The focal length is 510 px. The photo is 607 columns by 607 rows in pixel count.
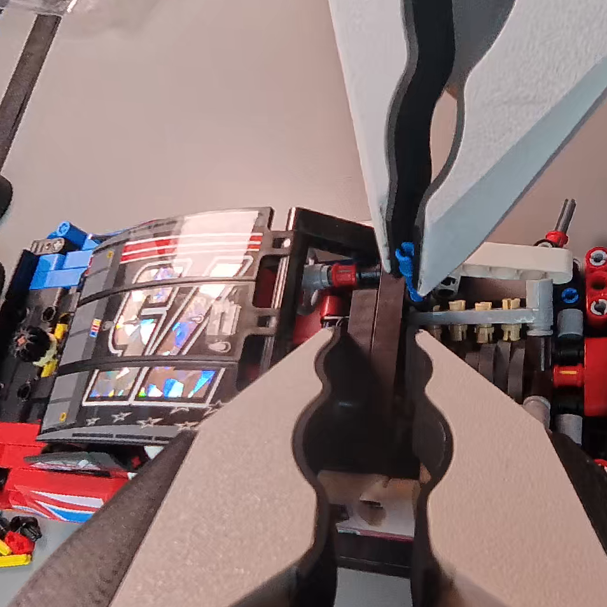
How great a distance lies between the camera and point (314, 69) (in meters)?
0.288

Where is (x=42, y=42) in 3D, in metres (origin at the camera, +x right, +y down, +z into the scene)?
(-0.183, -0.182, 0.442)

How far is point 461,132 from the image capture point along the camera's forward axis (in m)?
0.103

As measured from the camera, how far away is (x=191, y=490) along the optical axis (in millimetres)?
82

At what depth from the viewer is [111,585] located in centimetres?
6.7

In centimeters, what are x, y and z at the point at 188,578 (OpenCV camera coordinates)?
(-1.5, 3.7, 6.7)

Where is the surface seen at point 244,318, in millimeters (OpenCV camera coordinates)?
(-14, 6, 144)

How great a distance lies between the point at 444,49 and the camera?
11.2 cm

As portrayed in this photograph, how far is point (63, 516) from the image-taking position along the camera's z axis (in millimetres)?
186

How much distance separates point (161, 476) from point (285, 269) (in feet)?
0.242

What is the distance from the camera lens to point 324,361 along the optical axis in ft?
0.383

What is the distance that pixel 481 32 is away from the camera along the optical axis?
13.0cm

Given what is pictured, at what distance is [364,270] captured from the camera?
0.159m
